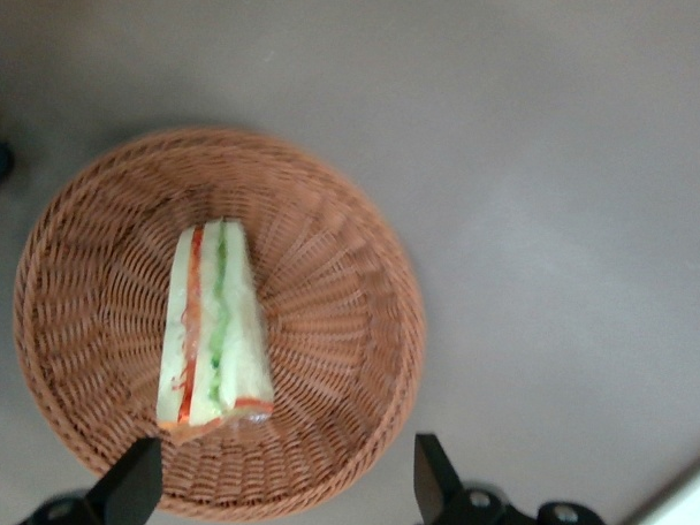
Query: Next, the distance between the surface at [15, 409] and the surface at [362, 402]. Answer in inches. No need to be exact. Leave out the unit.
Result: 11
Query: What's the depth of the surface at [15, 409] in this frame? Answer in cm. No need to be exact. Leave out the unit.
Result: 37
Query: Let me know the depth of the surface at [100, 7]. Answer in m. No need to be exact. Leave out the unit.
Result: 0.32
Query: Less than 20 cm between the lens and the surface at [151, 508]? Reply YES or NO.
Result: YES.
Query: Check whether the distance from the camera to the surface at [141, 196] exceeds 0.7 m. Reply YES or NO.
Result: NO.
